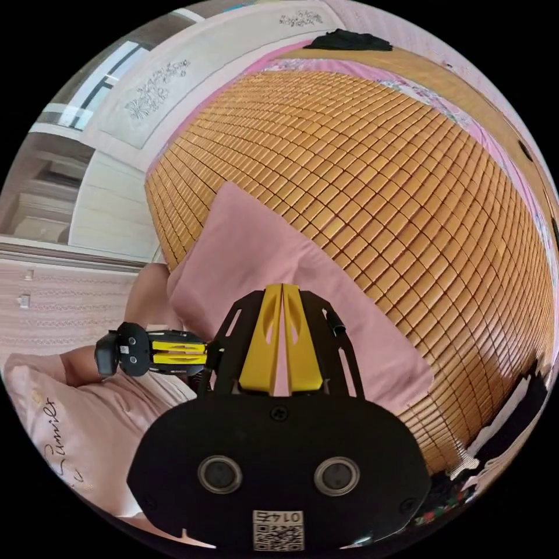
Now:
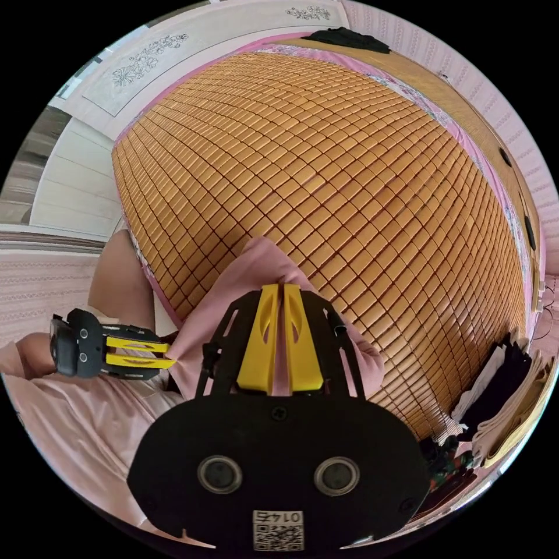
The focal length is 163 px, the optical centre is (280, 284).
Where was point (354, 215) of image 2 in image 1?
[375, 262]
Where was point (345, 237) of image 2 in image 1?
[366, 287]
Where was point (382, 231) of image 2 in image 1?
[405, 277]
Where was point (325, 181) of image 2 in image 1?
[345, 226]
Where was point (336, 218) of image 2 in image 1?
[357, 267]
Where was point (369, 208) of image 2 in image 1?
[391, 253]
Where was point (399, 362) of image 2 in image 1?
[414, 405]
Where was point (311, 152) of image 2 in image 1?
[329, 193]
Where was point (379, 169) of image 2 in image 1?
[402, 204]
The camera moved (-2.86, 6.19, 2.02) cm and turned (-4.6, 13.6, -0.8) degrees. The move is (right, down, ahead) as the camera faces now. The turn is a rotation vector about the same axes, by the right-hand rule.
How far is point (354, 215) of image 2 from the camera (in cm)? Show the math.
Same point in image 1: (375, 262)
Lens distortion: too large to triangulate
Estimated depth ≈ 24.4 cm
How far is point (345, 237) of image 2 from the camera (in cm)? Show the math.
Same point in image 1: (366, 287)
Lens distortion: too large to triangulate
Estimated depth ≈ 24.7 cm
